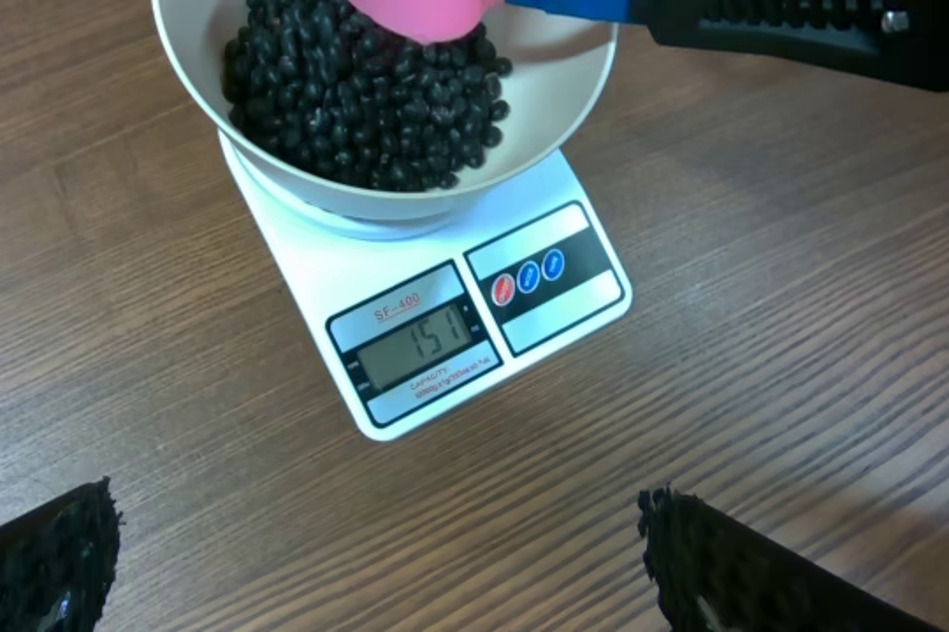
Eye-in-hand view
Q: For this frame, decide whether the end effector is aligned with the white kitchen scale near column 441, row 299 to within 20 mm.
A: no
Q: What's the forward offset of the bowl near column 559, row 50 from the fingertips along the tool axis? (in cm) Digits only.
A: 20
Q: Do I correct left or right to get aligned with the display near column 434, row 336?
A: right
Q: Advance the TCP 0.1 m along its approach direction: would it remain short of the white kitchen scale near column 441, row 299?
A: yes
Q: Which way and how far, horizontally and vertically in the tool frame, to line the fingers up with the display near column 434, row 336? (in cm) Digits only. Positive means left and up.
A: (-2, -5)
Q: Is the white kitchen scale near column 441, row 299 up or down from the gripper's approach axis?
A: down
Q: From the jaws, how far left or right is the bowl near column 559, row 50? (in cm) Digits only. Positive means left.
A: -7
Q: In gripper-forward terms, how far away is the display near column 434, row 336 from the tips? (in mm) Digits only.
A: 165
